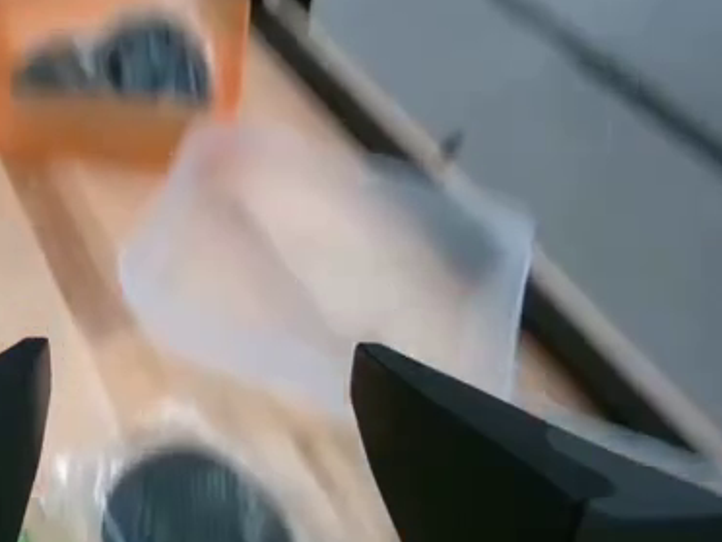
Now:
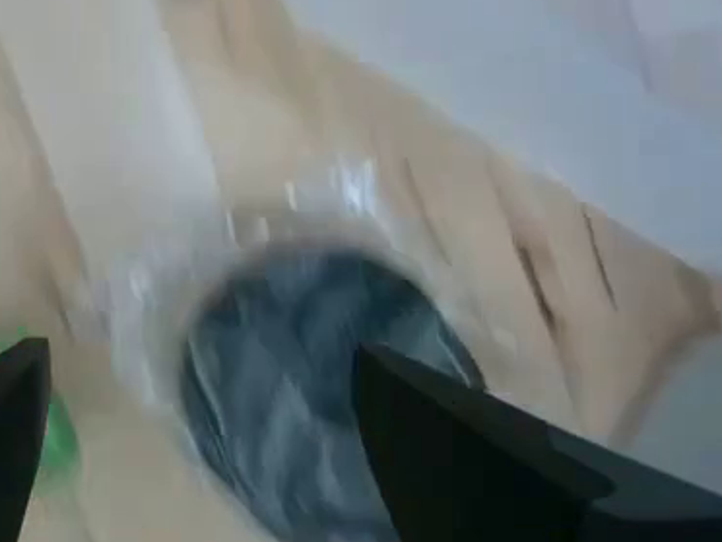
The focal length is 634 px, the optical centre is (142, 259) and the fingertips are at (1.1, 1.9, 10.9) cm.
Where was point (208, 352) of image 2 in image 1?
[116, 512]
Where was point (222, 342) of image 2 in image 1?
[125, 506]
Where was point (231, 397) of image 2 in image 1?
[131, 537]
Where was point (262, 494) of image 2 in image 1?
out of view
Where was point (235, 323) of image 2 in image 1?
[131, 494]
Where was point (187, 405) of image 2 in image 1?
out of view
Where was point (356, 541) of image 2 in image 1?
out of view
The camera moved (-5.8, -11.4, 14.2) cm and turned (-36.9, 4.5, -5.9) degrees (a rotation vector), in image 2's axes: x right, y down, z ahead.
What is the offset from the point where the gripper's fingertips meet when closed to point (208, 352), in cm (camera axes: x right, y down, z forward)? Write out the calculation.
Match in image 1: (116, 512)
Lens distortion: small
Corrected for the turn = (116, 512) rotated by (36.9, -4.5, 5.9) degrees = (62, 82)
Shift in y = 82 - 352 = -270 px
Pixels from centre = 82 - 259 = -177 px
Depth = (focal length * move down - pixels from centre * move ahead) / shift = (634 * (-11.4) - (-177) * 14.2) / (-270) = (-7227.6 - (-2513.4)) / (-270) = -4714.2 / (-270) = 17.5 cm
Right of the camera = (x - centre x) * depth / focal length = (208 - 142) * 17.5 / 634 = 1.8 cm
Down from the camera = (y - centre y) * depth / focal length = (352 - 259) * 17.5 / 634 = 2.6 cm
Offset = (right, down, depth) - fingertips = (1.8, 2.6, 17.5) - (1.1, 1.9, 10.9) = (0.7, 0.7, 6.6) cm
Is that point where the fingertips would close? no
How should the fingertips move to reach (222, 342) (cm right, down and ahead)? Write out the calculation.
Match in image 1: (125, 506)
Lens distortion: small
Corrected for the turn = (125, 506) rotated by (36.9, -4.5, 5.9) degrees = (71, 77)
Shift in y = 77 - 342 = -265 px
Pixels from centre = 77 - 259 = -182 px
Depth = (focal length * move down - pixels from centre * move ahead) / shift = (634 * (-11.4) - (-182) * 14.2) / (-265) = (-7227.6 - (-2584.4)) / (-265) = -4643.2 / (-265) = 17.5 cm
Right of the camera = (x - centre x) * depth / focal length = (222 - 142) * 17.5 / 634 = 2.2 cm
Down from the camera = (y - centre y) * depth / focal length = (342 - 259) * 17.5 / 634 = 2.3 cm
Offset = (right, down, depth) - fingertips = (2.2, 2.3, 17.5) - (1.1, 1.9, 10.9) = (1.1, 0.4, 6.6) cm
Is that point where the fingertips would close? no
